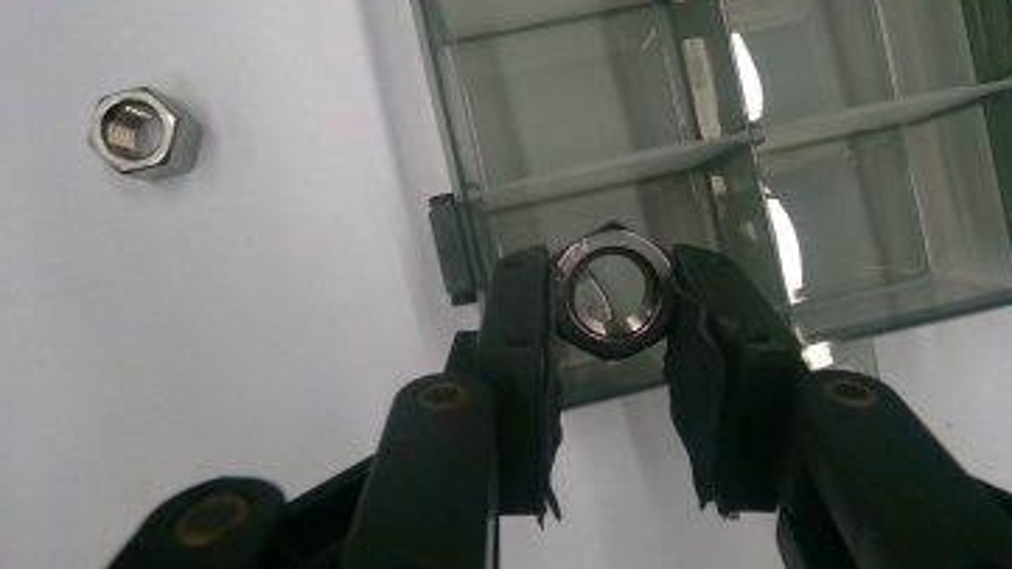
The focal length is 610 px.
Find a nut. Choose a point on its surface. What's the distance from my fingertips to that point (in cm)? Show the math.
Where the fingertips would meet: at (607, 293), depth ≈ 11.2 cm
Nut: at (147, 135), depth ≈ 16.4 cm
Ahead = object depth - fingertip depth = 16.4 - 11.2 = 5.2 cm
Right of the fingertips ≈ -12.1 cm
Down from the fingertips ≈ -3.9 cm
Straight-line distance = √(ahead² + right² + down²) = √(5.2² + (-12.1)² + (-3.9)²) = 13.7 cm
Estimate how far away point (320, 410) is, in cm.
16.9
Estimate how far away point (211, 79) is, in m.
0.165
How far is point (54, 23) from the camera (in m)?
0.163
